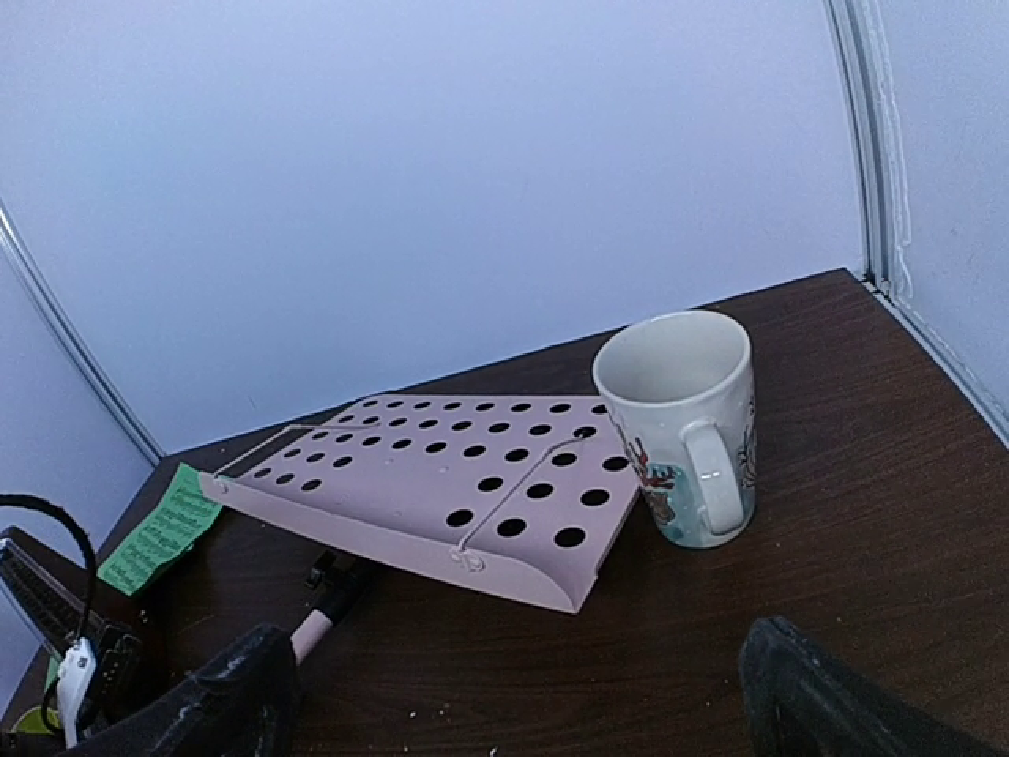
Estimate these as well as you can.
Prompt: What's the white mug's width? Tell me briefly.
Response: The estimated width of the white mug is 8.1 cm.

